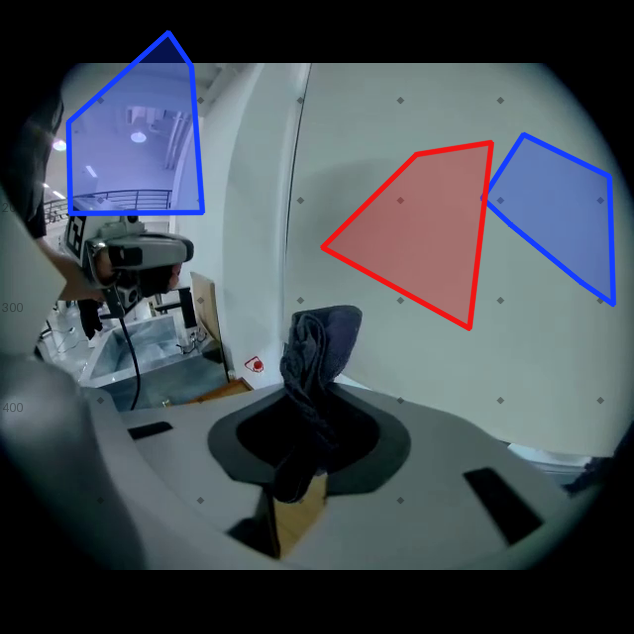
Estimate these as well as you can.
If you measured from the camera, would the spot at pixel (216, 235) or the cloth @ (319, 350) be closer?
cloth @ (319, 350)

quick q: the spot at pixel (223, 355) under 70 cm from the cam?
Yes

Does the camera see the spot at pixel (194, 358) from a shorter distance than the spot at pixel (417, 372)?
No

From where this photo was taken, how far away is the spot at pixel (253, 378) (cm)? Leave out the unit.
53.8

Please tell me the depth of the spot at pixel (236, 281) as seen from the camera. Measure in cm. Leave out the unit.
44.9

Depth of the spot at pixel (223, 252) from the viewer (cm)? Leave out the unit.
38.9

